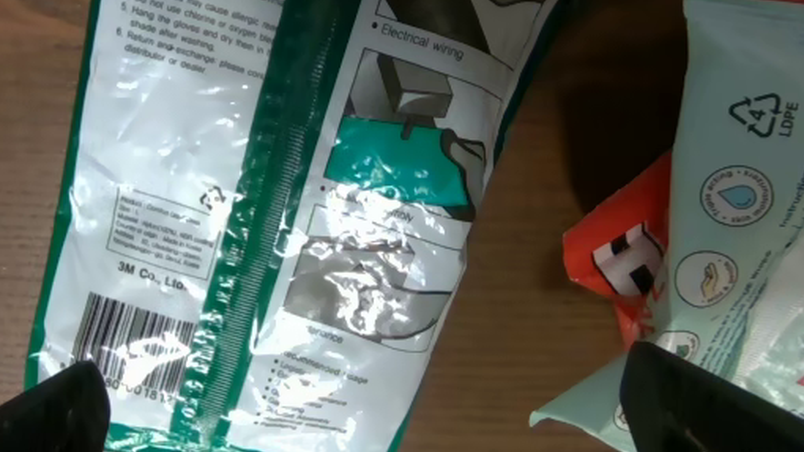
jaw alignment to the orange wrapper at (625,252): right by 7.4 centimetres and up by 0.3 centimetres
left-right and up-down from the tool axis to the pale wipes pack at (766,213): right by 8.8 centimetres and up by 2.6 centimetres
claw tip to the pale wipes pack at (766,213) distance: 9.5 centimetres
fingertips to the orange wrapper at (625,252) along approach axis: 5.0 centimetres
